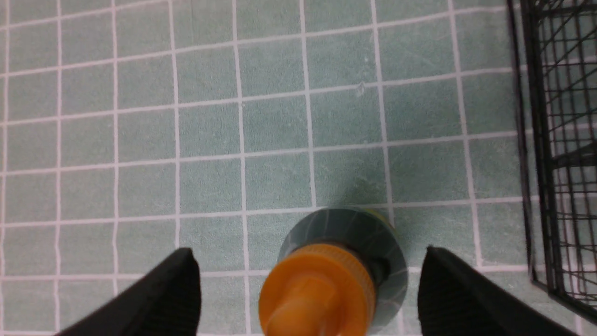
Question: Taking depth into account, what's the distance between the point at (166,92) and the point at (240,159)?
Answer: 0.076 m

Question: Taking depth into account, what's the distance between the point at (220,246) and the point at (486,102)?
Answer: 0.193 m

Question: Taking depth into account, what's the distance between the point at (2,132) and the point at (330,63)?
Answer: 0.261 m

